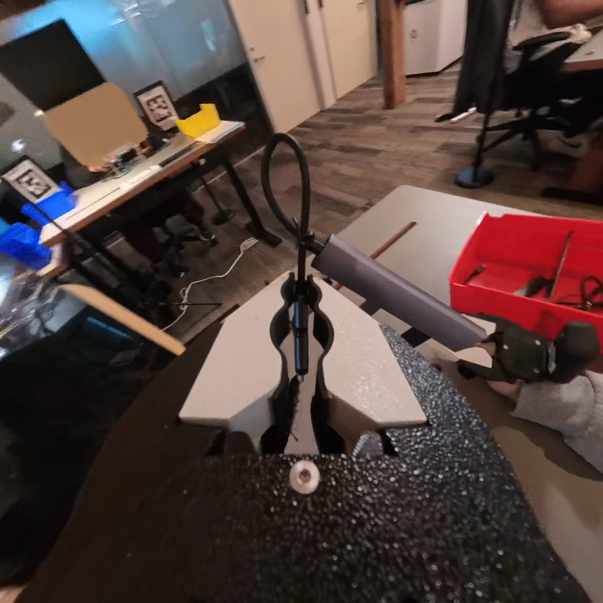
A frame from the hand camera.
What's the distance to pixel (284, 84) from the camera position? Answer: That's 3.54 meters.
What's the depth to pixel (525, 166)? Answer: Its depth is about 1.78 meters.
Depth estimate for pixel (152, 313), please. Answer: Its depth is about 1.87 meters.
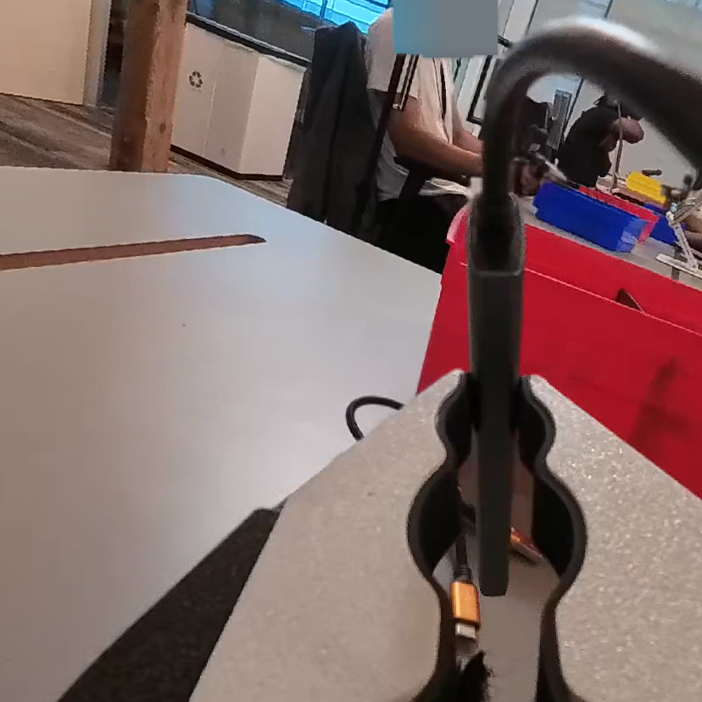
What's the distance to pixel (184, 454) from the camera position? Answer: That's 0.31 meters.
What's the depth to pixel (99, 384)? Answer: Its depth is about 0.35 meters.
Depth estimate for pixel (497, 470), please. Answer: Its depth is about 0.14 meters.
